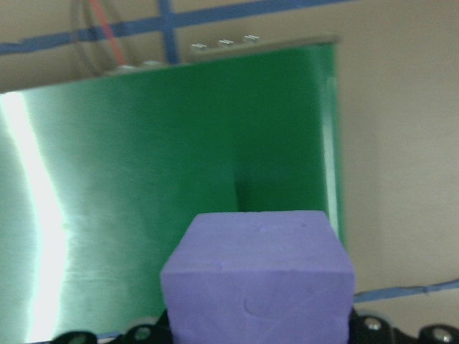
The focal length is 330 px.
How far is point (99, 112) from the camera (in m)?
0.18
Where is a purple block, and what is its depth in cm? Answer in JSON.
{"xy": [258, 280], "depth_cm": 11.4}
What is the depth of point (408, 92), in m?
0.25
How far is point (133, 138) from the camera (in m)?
0.18
